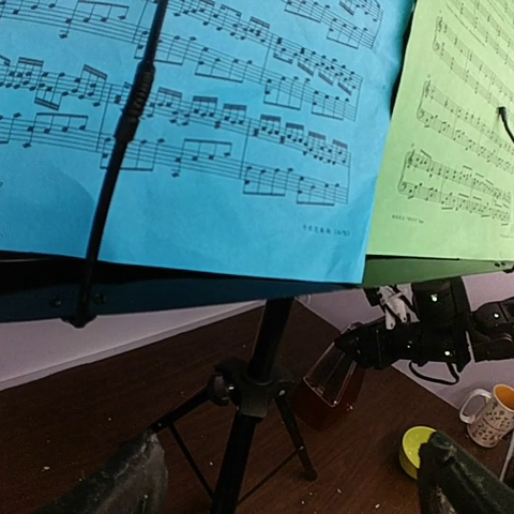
Teleop check: in the wrist view, should I jog up or down to line up with the blue sheet at (184, 129), and how far? I need it in centimeters. Answer in JSON. Positive means up.
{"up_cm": 8.3}

Please say distance from gripper finger tip until the stand at (246, 396). I need it in centimeters. Answer in JSON.
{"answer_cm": 18.6}

The gripper must shift which way to line up with the green sheet at (460, 139), left or right? Answer in JSON.
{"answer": "right"}

Is the blue sheet at (184, 129) sitting left or right of the fingertips? Answer in JSON.
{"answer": "left"}

In this picture, how far from the camera is the green sheet at (460, 139)? I need it in centimeters. Answer in JSON.
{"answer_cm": 21.5}

